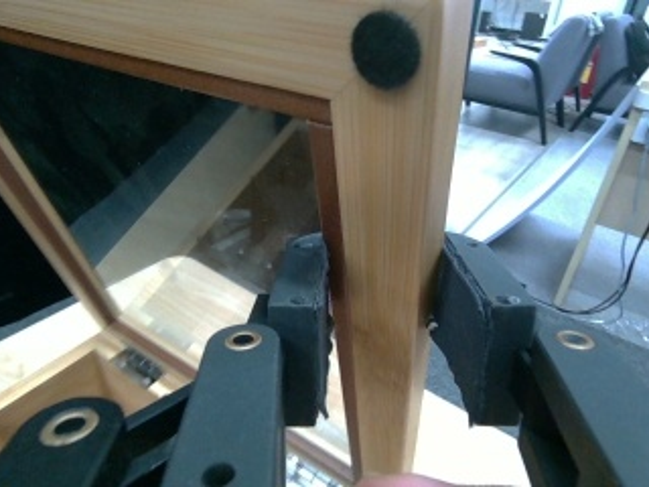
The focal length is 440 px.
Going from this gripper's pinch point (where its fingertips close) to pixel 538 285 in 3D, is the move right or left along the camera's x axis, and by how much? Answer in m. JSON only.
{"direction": "right", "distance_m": 0.753}

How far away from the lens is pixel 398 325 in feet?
0.316

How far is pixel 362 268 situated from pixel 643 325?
65.48 inches

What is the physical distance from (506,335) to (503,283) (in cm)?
1.1

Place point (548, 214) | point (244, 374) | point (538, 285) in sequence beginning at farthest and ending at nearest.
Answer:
point (548, 214)
point (538, 285)
point (244, 374)

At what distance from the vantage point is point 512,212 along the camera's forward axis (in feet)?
5.895

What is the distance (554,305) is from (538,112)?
69.16 inches

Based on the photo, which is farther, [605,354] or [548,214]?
[548,214]

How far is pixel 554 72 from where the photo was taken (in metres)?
2.623

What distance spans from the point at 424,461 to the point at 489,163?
239.6 cm

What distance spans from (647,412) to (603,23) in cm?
317.1

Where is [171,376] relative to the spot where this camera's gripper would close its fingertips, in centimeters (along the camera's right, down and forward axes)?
(-11.0, 7.6, 16.7)

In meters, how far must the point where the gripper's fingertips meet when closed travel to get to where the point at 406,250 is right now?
0.026

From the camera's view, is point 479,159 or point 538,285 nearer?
point 538,285

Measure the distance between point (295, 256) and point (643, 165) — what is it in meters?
1.339

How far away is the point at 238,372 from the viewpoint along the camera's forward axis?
0.063m

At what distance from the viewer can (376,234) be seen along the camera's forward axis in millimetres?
88

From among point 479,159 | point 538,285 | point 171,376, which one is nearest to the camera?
point 171,376

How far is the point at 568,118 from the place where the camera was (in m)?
3.169

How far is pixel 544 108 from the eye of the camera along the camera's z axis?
2708 mm

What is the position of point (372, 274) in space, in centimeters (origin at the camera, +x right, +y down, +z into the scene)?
(1.0, 0.7, 9.3)

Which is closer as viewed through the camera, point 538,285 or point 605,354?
point 605,354

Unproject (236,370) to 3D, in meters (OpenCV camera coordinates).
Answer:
(-0.012, 0.018, 0.064)

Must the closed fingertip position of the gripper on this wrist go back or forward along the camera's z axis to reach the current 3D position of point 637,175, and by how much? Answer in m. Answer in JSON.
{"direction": "forward", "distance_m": 1.017}

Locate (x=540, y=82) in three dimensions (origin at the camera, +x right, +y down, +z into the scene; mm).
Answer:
(1311, -978, 2593)

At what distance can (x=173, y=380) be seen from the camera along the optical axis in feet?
0.908

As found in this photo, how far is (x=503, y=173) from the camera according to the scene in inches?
92.68
